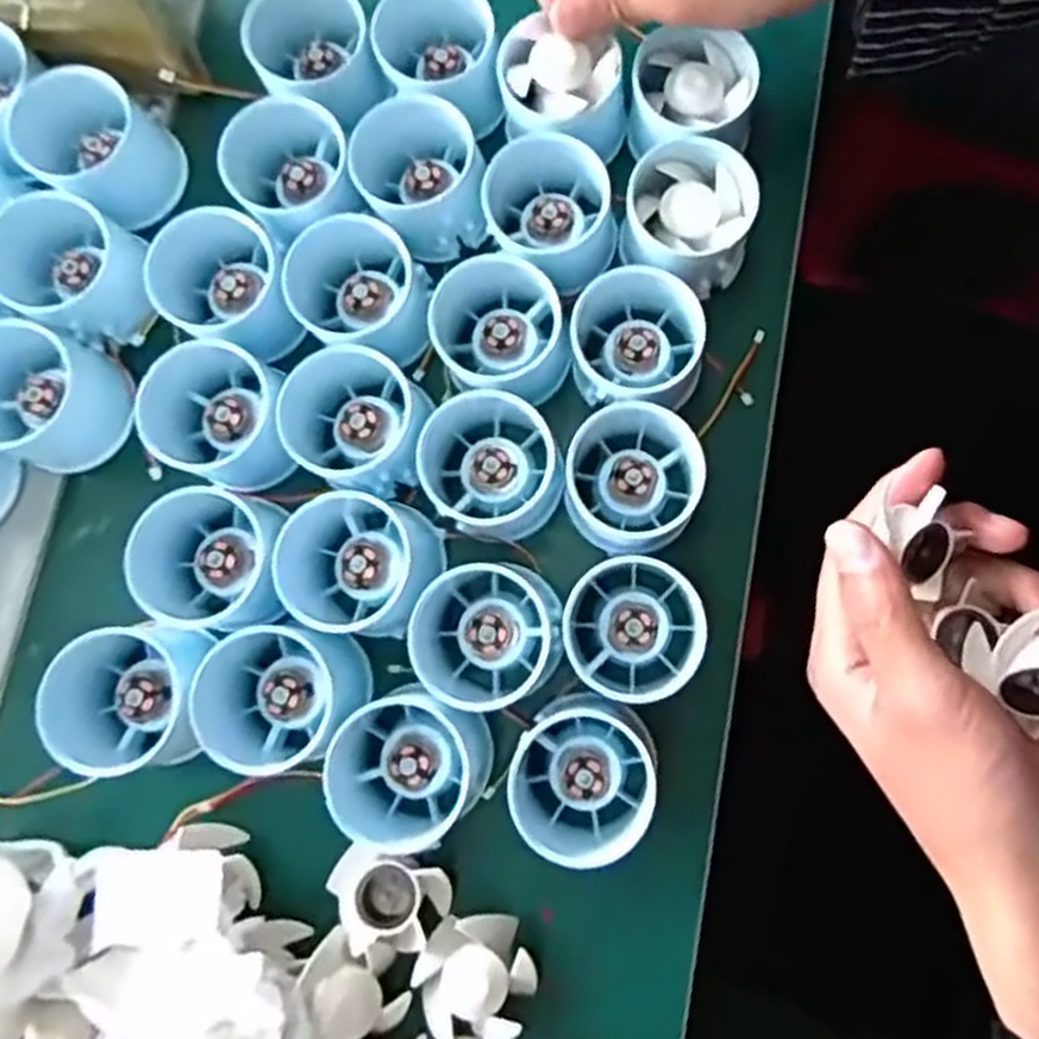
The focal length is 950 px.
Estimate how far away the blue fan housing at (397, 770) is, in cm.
35.4
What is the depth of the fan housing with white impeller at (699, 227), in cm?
39.1
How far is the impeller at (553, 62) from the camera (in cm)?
39.0
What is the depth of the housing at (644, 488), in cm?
37.6
